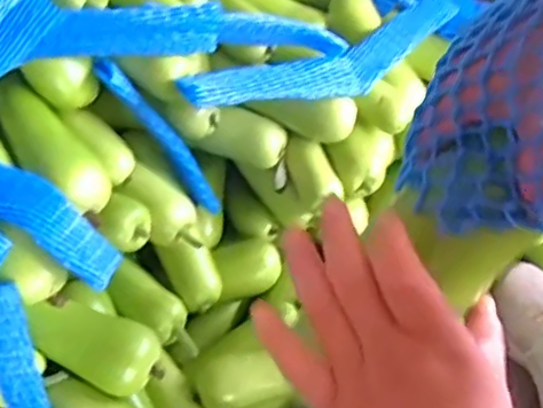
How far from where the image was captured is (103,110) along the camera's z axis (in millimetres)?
813

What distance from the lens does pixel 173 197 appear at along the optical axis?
77.4cm

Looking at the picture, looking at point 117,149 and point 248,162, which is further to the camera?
point 248,162

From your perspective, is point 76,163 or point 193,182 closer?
point 76,163

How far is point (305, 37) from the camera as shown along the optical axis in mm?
799

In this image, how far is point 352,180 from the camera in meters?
0.872

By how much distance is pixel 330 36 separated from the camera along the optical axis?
79.7 centimetres

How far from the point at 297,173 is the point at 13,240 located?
0.380 meters

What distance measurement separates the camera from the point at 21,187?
63.1 centimetres

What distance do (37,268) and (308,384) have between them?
1.282 ft

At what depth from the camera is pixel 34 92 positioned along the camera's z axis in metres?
0.725

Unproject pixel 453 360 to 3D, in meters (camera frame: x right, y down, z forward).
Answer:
(0.079, 0.067, 0.295)

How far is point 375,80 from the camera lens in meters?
0.865

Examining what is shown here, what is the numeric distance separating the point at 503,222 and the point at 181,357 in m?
0.575

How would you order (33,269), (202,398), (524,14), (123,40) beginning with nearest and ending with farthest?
1. (524,14)
2. (33,269)
3. (123,40)
4. (202,398)

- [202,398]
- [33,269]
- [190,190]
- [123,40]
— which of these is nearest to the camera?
[33,269]

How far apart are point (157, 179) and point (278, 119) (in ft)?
0.603

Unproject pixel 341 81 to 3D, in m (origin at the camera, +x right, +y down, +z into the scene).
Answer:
(0.088, -0.153, 0.833)

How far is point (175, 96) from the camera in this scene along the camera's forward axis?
745 mm

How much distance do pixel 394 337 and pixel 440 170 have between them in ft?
0.308

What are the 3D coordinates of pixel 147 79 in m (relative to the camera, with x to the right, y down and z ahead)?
(-0.135, -0.137, 0.748)

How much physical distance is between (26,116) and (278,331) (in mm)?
488

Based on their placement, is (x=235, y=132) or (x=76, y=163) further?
(x=235, y=132)
